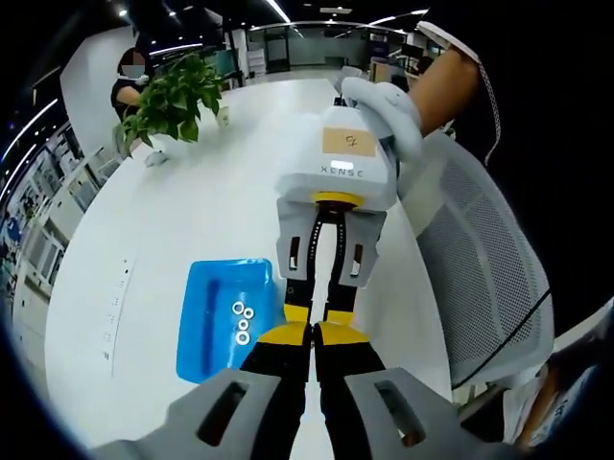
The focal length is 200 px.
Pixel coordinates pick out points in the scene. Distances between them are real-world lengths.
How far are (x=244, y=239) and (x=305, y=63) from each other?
692.6cm

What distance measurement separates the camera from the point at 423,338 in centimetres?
22.4

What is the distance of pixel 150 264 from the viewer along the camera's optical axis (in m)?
0.311

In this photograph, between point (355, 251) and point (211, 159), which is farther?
point (211, 159)

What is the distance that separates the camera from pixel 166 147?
1.784ft

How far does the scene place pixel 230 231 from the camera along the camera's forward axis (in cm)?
35.6

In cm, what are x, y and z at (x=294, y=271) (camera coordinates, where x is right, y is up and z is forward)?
(-1.3, -3.2, 15.5)

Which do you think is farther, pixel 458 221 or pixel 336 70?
pixel 336 70

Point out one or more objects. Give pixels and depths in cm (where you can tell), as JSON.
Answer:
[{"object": "container", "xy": [206, 327], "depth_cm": 24.3}, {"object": "mesh chair", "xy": [480, 278]}]

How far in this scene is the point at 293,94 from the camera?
37.97 inches

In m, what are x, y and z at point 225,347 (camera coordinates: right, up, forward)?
(-0.115, -0.159, 0.227)

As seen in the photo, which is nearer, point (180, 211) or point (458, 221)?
point (458, 221)

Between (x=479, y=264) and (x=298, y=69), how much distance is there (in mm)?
7086

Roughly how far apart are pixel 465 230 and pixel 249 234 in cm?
38.1

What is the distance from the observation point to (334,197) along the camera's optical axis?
3.77 inches

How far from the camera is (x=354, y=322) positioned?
0.250 metres

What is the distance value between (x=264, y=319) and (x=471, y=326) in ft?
0.989

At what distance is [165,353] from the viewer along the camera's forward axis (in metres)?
0.211
